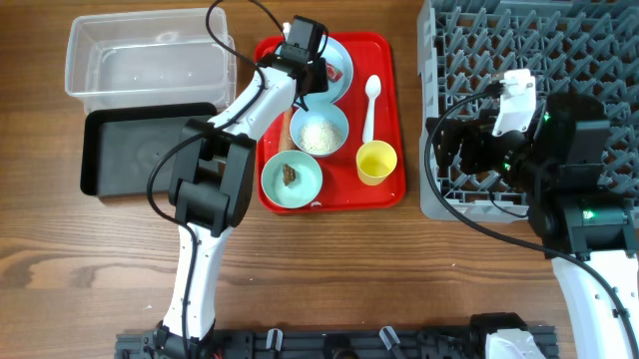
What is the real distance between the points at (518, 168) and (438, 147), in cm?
11.2
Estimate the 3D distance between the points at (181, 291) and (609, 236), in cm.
52.5
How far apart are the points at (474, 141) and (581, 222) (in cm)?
16.6
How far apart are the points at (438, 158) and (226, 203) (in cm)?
28.5
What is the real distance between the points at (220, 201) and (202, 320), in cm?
20.8
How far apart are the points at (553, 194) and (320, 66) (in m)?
0.534
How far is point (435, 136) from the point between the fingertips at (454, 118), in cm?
5.9
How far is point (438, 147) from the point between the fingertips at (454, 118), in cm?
7.5
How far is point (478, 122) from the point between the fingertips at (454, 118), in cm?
9.1
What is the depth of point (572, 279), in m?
0.445
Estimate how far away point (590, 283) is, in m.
0.428
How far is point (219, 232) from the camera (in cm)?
58.3
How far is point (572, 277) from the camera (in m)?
0.444
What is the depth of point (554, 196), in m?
0.460
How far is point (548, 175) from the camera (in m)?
0.508
